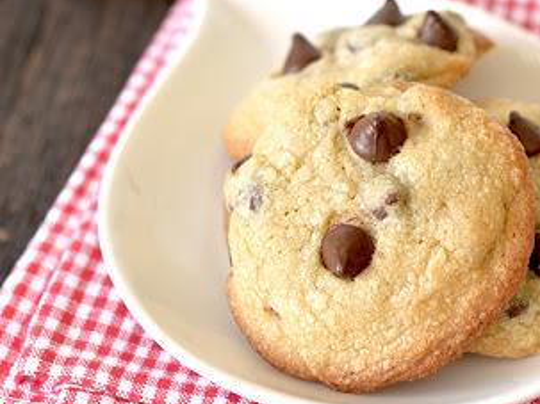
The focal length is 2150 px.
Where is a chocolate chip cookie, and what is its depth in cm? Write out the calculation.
Pixel: (375, 232)
Edges: (253, 342), (499, 125)
Span in pixels = √((499 − 253)² + (342 − 125)²) = 328 px
Real span ≈ 7.2 cm
Depth = focal length × real span / span in pixels = 2150 × 7.2 / 328 = 47.2 cm
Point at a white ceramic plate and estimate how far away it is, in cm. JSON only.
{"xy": [195, 164], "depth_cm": 52.5}
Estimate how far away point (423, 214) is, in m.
0.471
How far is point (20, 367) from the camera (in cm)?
49.4
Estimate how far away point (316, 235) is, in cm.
47.3
